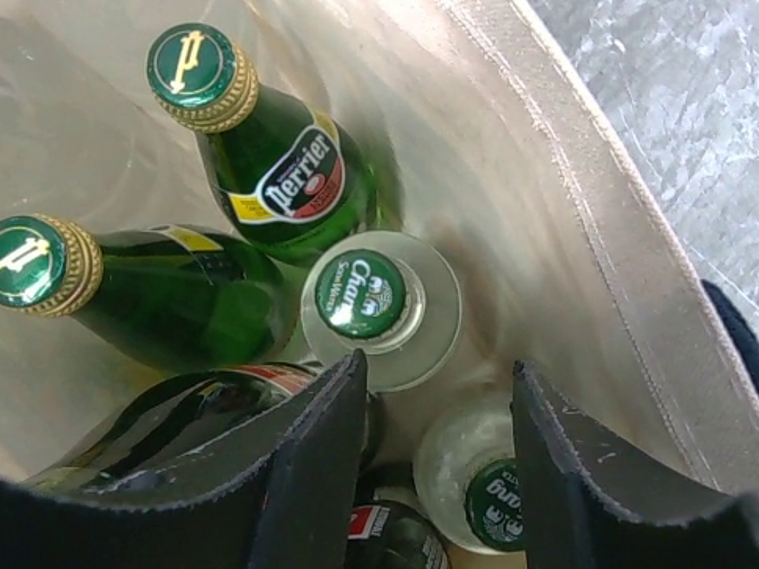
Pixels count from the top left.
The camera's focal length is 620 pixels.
you're the gripper. is the bag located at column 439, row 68 less than 0.1 metres from your fingertips? Format: JSON -> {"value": true}
